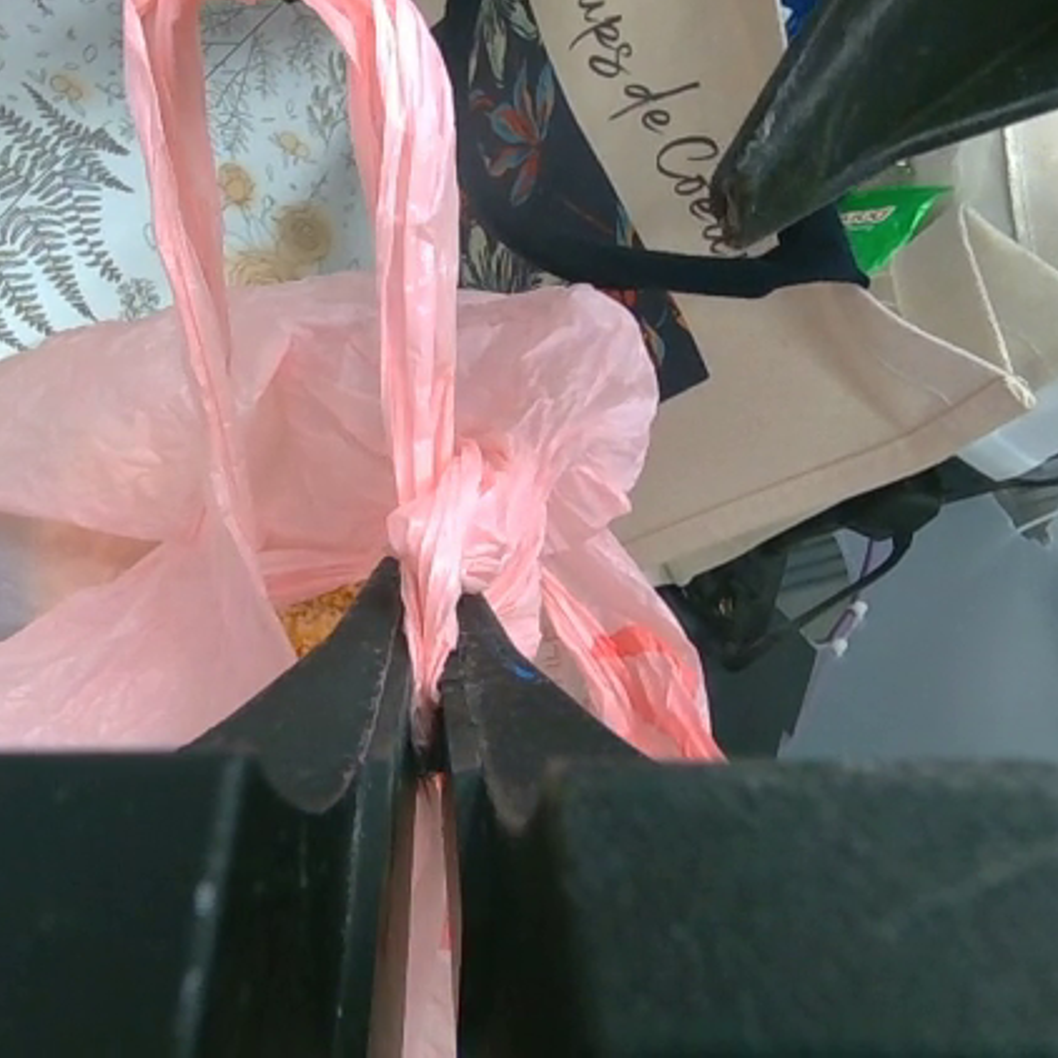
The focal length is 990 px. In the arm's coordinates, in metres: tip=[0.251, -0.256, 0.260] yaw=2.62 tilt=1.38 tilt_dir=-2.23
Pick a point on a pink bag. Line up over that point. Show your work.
Pink bag: pixel (51, 557)
Where the gripper would land: (31, 779)
Error right in the picture ≈ -0.023 m, after correcting for the viewing angle (in raw pixels, the point is right of the landing spot)
Error up in the picture ≈ 0.049 m
Picture right, in the arm's axes = (cos(yaw), sin(yaw)) = (cos(2.62), sin(2.62)) = (-0.867, 0.498)
Picture up, in the arm's axes = (-sin(yaw), cos(yaw)) = (-0.498, -0.867)
Move = error right * picture right + error up * picture up = -0.023 * (-0.867, 0.498) + 0.049 * (-0.498, -0.867) = (-0.004, -0.054) m
Goal = tip + move = (0.251, -0.256) + (-0.004, -0.054) = (0.247, -0.310) m
Length of the move = sqrt((-0.004)^2 + (-0.054)^2) = 0.054 m
Already lined up (within 0.02 m)? 0.054 >= 0.02, so no
